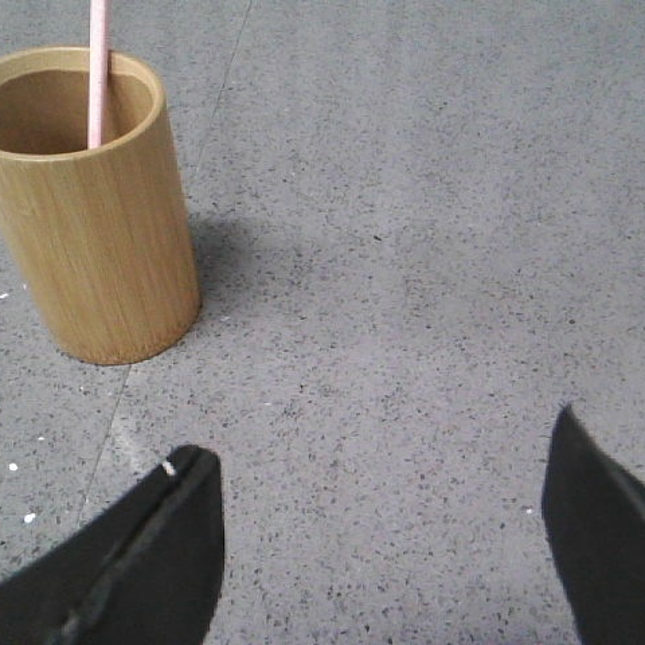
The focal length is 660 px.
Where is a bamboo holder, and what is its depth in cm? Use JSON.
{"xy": [82, 200], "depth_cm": 25.8}
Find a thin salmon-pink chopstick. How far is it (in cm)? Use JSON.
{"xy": [96, 75], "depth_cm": 28.6}
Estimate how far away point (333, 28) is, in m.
0.58
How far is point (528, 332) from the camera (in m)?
0.37
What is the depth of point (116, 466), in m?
0.31
